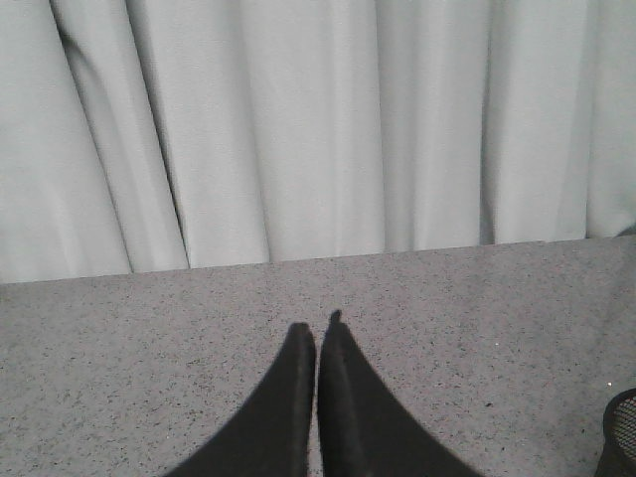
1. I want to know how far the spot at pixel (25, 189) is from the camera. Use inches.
23.2
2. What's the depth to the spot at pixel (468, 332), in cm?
51.0
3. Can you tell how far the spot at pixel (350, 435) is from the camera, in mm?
70
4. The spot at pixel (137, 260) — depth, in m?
0.631
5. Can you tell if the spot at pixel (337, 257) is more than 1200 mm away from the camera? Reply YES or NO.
NO
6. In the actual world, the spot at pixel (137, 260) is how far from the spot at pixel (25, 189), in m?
0.153
